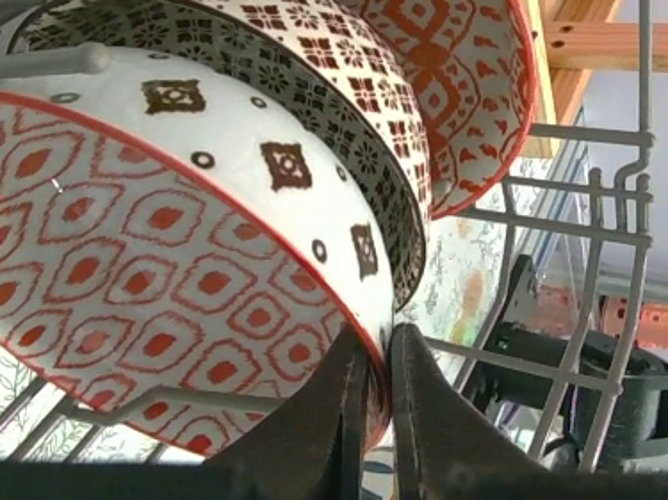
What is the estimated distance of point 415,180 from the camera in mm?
162

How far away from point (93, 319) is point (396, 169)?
93 mm

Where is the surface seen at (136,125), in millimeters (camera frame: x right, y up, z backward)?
(-32, 21, -115)

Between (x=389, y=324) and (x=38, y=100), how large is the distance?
7.1cm

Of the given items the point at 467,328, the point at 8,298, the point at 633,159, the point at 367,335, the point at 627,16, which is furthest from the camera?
the point at 633,159

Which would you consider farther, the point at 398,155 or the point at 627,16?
the point at 627,16

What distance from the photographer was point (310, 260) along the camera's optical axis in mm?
115

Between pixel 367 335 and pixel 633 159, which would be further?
pixel 633 159

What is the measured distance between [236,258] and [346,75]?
0.198 feet

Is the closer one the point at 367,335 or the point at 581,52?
the point at 367,335

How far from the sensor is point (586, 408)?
52.9cm

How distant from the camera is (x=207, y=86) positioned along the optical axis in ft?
0.423

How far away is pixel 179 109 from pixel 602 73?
68.8cm

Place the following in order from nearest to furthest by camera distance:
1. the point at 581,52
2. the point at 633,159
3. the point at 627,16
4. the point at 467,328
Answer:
1. the point at 581,52
2. the point at 467,328
3. the point at 627,16
4. the point at 633,159

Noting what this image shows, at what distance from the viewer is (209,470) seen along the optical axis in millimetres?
34

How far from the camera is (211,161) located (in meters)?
0.115

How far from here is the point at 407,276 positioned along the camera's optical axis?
0.537 feet

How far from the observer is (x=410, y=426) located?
73 mm

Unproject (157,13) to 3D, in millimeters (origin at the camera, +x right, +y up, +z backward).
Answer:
(-40, 53, -155)

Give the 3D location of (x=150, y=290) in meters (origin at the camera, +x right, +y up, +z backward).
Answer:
(-0.049, -0.011, -0.194)

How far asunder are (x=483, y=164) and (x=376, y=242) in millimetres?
99

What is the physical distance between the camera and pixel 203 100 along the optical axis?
0.125 metres

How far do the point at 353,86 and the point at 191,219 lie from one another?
0.060 metres
